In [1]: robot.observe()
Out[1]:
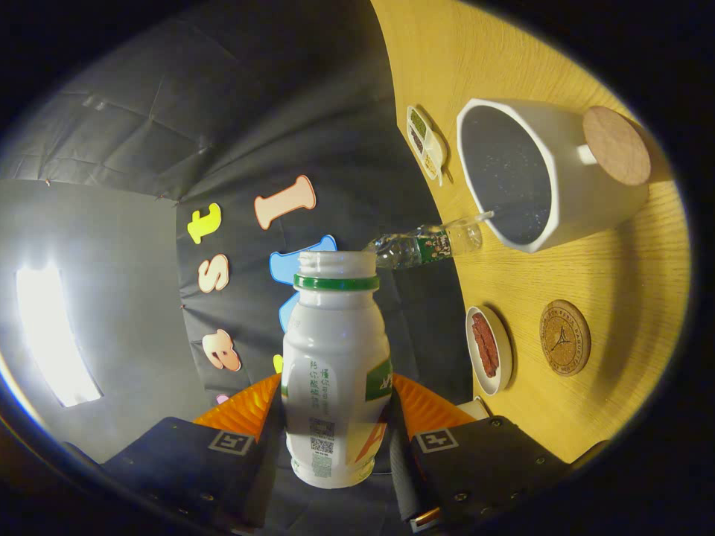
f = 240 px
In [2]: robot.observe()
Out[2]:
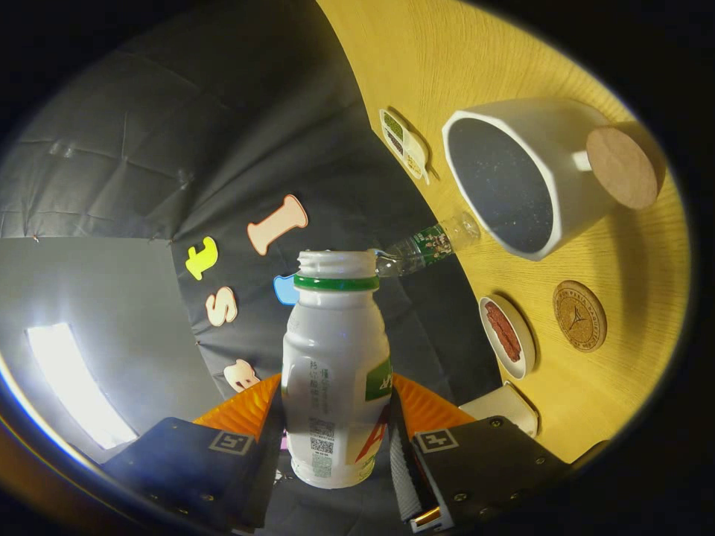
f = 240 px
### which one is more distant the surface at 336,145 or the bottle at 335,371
the surface at 336,145

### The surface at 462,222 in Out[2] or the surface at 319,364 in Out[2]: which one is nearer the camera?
the surface at 319,364 in Out[2]

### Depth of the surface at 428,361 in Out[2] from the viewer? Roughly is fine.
~712 mm

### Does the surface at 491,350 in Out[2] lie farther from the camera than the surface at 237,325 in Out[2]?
no

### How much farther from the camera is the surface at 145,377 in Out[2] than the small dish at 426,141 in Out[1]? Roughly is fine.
527 mm

